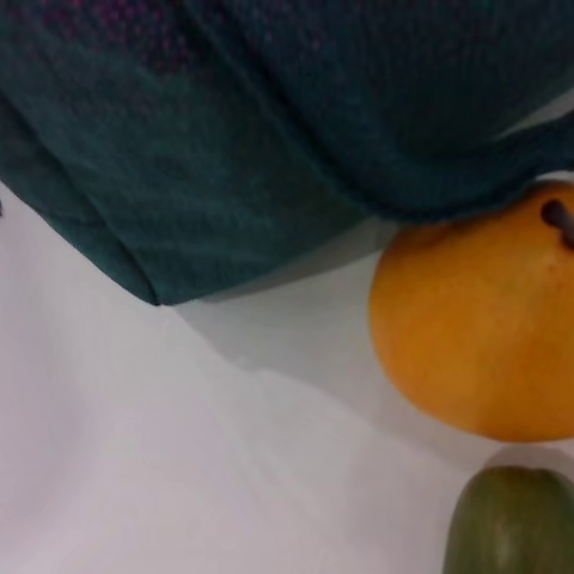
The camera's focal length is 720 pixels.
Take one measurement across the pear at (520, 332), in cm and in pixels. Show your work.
Physical size ≈ 6.2 cm
Edges: (483, 218), (555, 439)
Size in pixels = √((555 − 483)² + (439 − 218)²) = 232 px
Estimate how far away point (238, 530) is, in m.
0.220
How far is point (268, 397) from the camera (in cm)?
22.8
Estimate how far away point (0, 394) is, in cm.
24.2
